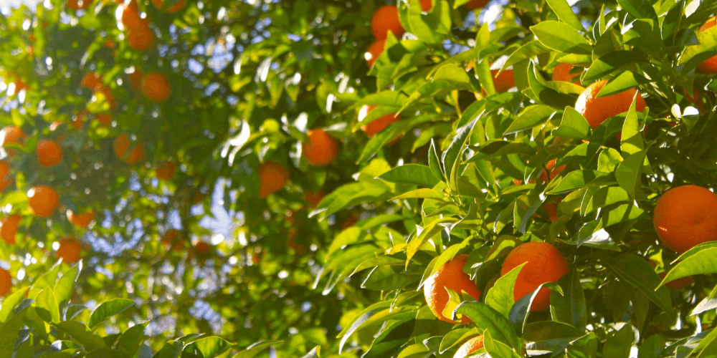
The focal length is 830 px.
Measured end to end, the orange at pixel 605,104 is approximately 2.8 in.
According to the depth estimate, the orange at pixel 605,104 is 33.5 in from the camera.
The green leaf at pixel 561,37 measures 1.1 in across.
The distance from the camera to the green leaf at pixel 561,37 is 34.0 in.
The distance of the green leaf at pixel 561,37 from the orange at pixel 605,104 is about 3.3 in.
